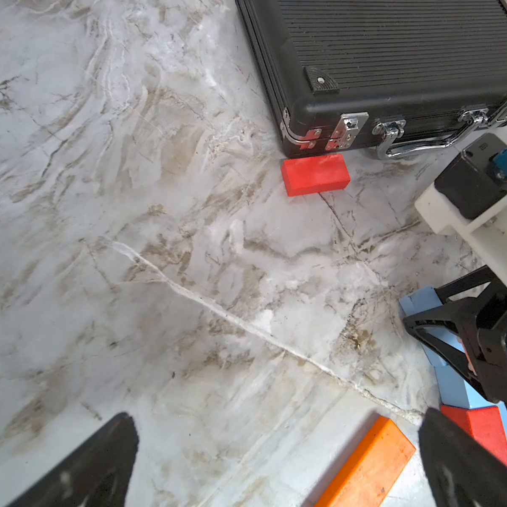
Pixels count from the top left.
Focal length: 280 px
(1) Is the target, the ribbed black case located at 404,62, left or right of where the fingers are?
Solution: right
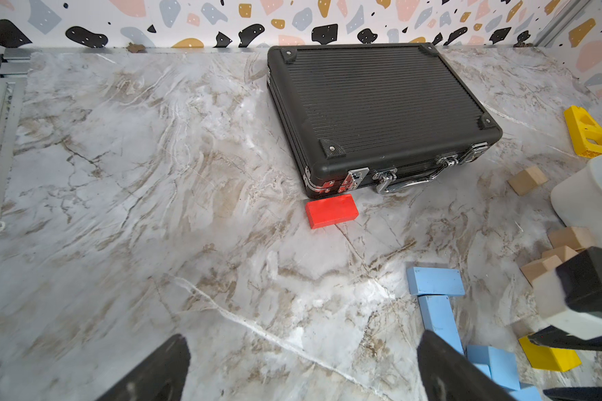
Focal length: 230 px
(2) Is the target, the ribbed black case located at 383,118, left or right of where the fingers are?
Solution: right
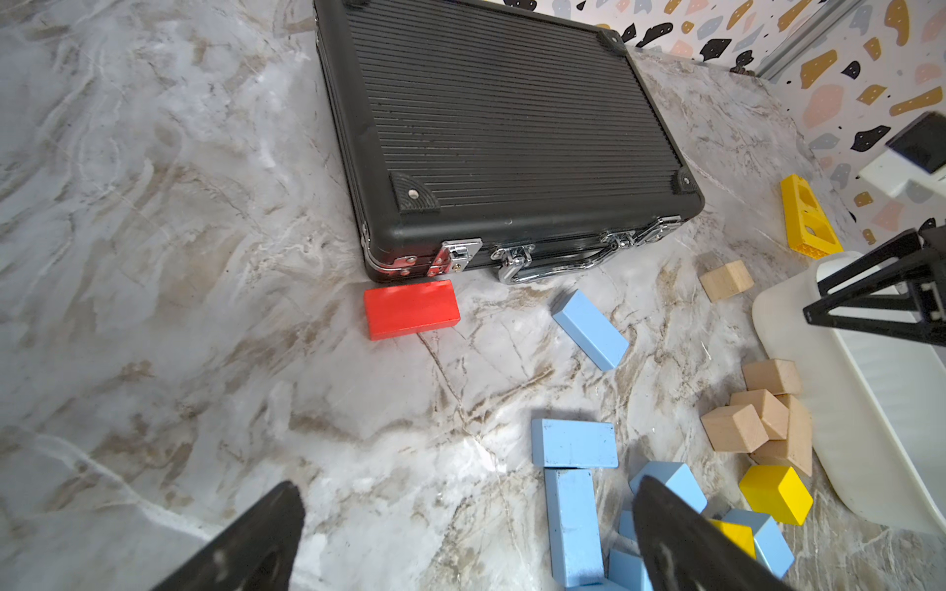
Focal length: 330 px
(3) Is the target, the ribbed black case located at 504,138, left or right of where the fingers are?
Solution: right
